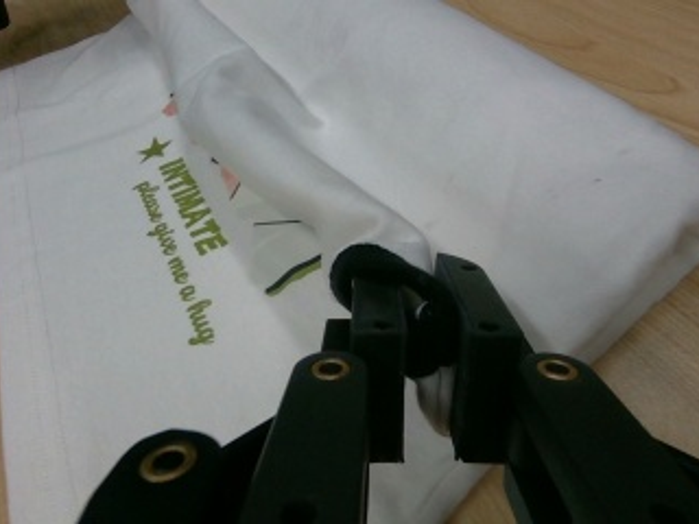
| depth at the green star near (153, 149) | 22.9 centimeters |
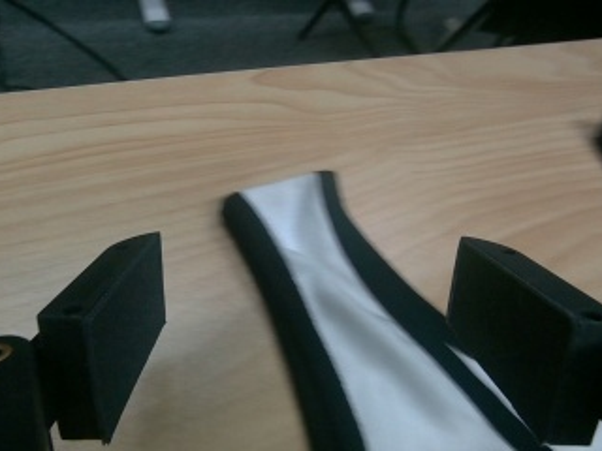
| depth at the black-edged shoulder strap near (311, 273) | 16.0 centimeters |
